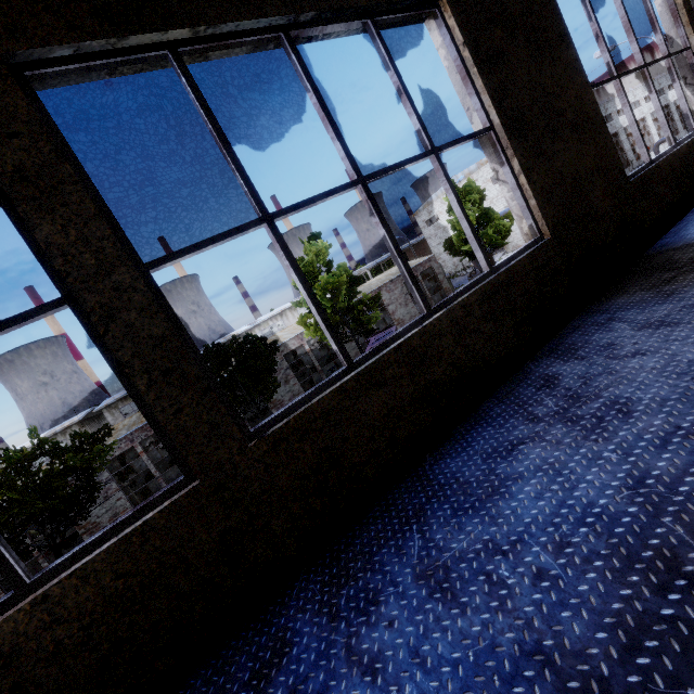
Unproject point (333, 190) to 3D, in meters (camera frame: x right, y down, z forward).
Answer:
(-0.11, -1.26, 2.80)

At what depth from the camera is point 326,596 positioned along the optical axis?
6.68ft

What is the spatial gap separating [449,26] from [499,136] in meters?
1.18

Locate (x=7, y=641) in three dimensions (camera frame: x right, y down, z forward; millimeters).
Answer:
(-1685, 1459, 1720)

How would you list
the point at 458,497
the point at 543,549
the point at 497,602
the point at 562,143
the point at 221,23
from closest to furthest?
the point at 497,602 < the point at 543,549 < the point at 458,497 < the point at 221,23 < the point at 562,143

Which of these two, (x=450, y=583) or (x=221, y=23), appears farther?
(x=221, y=23)

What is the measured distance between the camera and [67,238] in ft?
6.48

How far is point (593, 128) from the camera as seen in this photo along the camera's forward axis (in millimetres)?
4352

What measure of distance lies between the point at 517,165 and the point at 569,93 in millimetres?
1518

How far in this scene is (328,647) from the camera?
1731mm

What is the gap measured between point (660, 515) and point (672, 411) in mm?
780

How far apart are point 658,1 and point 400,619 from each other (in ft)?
32.7

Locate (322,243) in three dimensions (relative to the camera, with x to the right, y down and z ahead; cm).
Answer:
(-141, -599, 2006)

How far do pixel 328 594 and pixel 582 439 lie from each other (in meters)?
1.80

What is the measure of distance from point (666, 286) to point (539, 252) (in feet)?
3.94

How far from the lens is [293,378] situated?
24.5 meters

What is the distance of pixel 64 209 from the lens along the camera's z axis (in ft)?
6.49

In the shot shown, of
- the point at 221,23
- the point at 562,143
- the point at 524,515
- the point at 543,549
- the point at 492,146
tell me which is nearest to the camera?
the point at 543,549

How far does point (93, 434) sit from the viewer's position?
16.4 metres

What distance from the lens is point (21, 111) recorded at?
1.94 meters

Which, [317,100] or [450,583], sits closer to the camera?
[450,583]

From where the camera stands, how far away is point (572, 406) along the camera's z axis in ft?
8.13

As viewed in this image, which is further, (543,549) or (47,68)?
(47,68)
